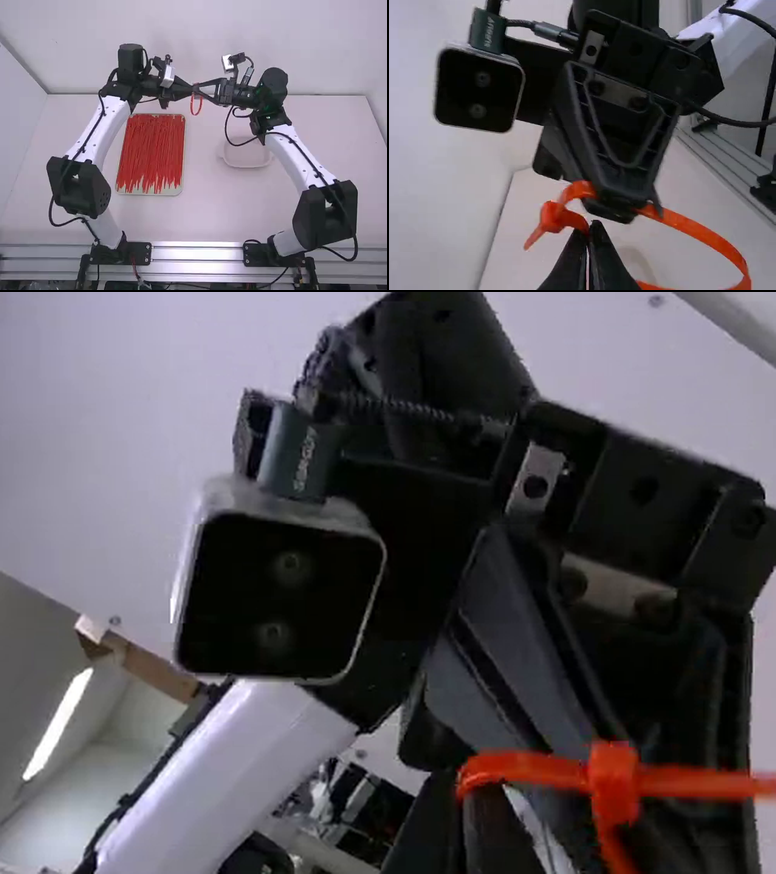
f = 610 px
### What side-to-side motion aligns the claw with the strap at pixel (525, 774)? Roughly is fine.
right: 1 cm

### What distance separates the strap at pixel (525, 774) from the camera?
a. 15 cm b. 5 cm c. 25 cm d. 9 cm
d

